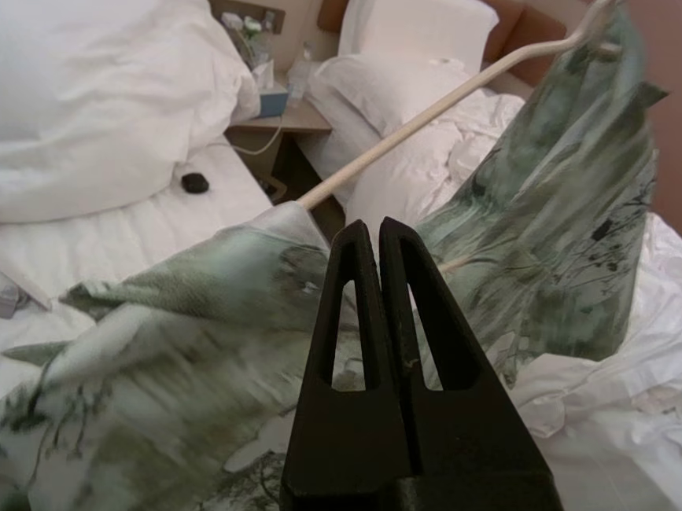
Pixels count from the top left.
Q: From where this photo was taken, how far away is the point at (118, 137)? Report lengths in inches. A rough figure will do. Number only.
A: 35
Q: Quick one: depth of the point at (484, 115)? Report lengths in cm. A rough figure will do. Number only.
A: 176
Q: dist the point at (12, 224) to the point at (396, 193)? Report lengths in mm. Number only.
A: 898
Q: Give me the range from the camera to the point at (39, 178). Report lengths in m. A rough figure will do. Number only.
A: 0.83
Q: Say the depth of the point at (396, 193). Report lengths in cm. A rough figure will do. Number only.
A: 139
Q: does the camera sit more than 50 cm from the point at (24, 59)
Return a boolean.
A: True
